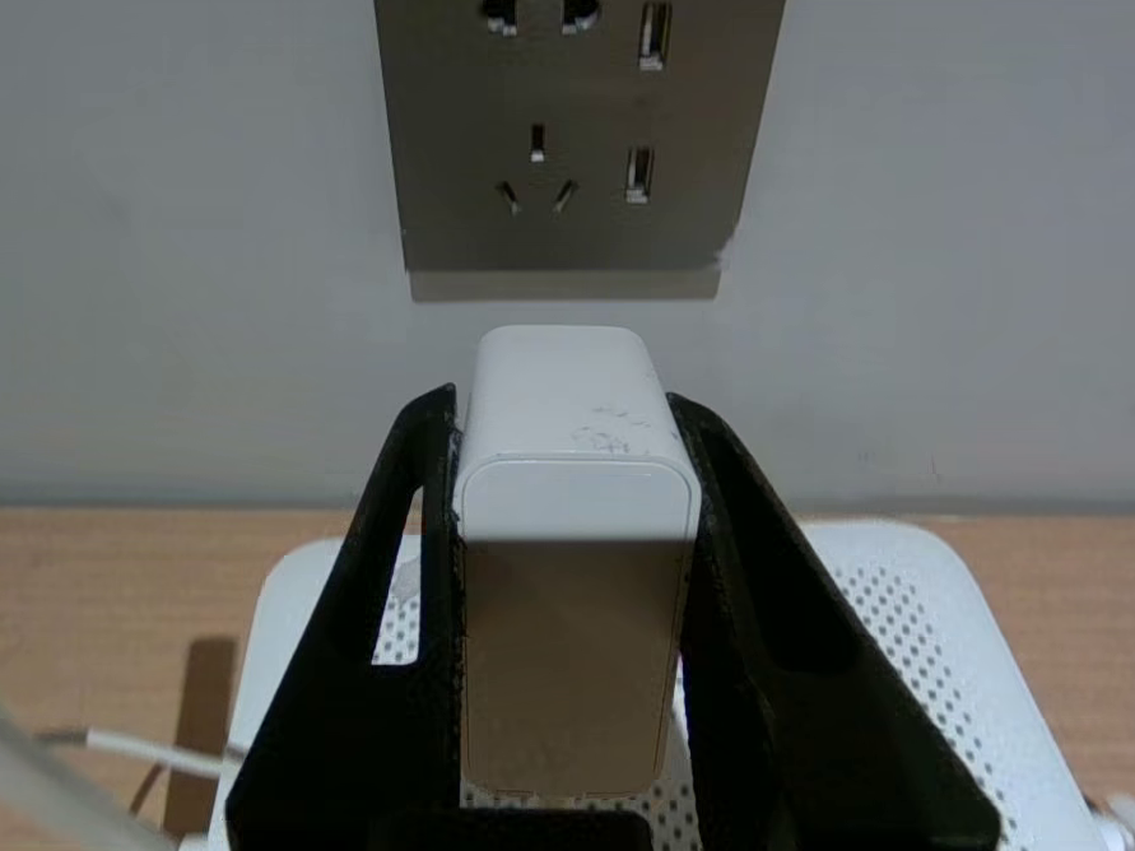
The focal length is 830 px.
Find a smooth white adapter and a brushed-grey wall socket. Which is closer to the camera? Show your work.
Smooth white adapter: at (575, 480), depth ~ 8.5 cm
Brushed-grey wall socket: at (566, 136), depth ~ 17.7 cm
Comparison: 8.5 < 17.7
Closer to the camera: smooth white adapter
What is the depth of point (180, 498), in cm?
27.0
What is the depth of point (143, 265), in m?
0.207
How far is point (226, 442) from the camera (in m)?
0.249
